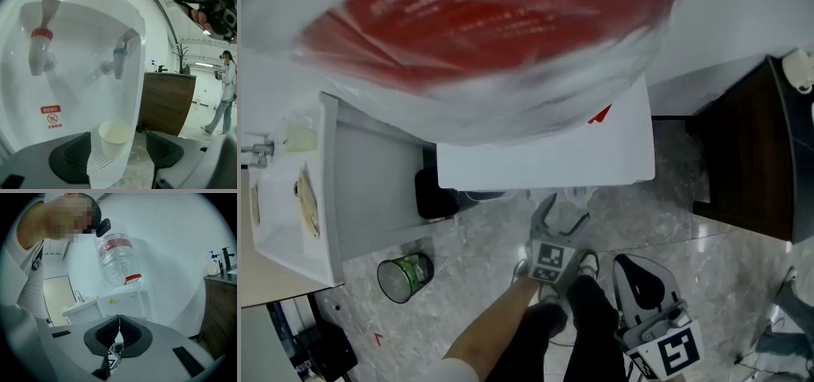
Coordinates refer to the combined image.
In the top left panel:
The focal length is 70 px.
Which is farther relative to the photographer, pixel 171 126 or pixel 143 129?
pixel 143 129

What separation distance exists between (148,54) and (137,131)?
0.997 metres

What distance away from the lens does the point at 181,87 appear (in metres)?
0.430

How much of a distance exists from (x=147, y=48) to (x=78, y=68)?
2.828 ft

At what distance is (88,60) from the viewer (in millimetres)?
108

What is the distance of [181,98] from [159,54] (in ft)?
2.876

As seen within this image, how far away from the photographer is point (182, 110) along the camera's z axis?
423mm

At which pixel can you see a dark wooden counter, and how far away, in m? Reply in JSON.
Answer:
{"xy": [167, 101], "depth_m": 0.529}

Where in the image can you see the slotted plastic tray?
[96,161]

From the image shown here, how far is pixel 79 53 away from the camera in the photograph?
9.5 centimetres

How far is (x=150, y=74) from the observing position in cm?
62.5

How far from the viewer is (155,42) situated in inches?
31.85

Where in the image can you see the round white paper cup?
(114, 137)

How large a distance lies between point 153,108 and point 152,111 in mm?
37

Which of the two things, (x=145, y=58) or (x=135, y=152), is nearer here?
(x=135, y=152)

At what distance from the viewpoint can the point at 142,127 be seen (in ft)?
2.592

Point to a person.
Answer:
[225,92]

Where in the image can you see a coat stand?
(180, 54)

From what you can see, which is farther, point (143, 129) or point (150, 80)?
point (143, 129)

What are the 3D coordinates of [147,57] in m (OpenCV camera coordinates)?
(0.320, -0.431, 0.698)

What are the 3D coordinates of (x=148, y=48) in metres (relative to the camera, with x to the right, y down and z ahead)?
(0.358, -0.560, 0.704)

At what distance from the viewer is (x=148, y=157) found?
45.8 centimetres
